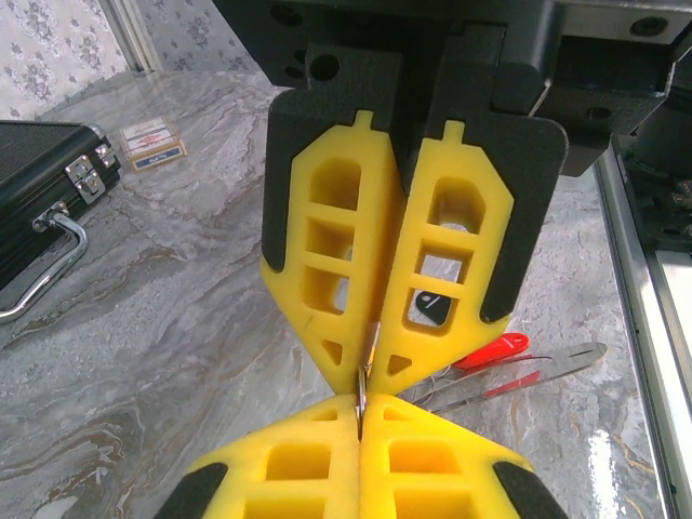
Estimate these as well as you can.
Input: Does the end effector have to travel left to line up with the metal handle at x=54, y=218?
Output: yes
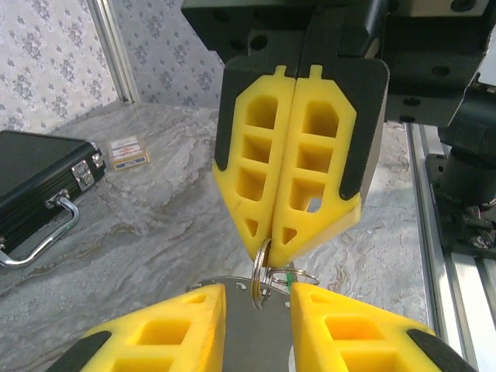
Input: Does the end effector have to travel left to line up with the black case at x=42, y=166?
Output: yes
